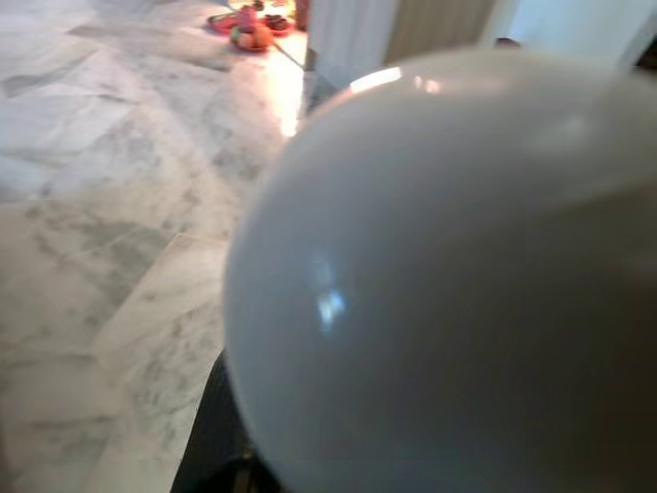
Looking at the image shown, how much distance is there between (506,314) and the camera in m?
0.08

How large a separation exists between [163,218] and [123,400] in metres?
0.43

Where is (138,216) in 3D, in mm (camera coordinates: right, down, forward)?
(-465, -67, 1012)

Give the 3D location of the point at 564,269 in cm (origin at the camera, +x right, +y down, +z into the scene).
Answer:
(4.9, 0.5, 8.8)

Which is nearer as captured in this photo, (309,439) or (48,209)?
(309,439)

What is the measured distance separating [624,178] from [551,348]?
0.06m

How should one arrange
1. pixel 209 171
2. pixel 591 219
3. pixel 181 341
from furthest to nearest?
pixel 209 171, pixel 181 341, pixel 591 219

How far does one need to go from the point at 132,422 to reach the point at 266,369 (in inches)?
31.65

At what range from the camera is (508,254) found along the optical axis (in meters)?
0.09

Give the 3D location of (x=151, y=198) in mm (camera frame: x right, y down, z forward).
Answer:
(-452, -114, 1056)

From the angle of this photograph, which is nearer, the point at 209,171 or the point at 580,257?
the point at 580,257

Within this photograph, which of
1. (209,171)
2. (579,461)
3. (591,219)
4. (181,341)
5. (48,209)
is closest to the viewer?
(579,461)

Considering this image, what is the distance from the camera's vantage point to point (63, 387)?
0.77 m

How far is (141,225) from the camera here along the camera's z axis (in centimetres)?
99.3

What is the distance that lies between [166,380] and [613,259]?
32.58 inches

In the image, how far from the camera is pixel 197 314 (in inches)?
34.12

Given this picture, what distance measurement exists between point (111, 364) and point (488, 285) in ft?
2.84

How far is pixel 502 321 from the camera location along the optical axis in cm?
8.2

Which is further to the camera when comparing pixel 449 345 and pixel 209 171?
pixel 209 171

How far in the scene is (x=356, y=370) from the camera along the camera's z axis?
79 millimetres

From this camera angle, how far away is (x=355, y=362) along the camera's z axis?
0.263 feet

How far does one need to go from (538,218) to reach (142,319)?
2.869 ft

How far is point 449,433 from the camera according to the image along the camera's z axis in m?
0.07
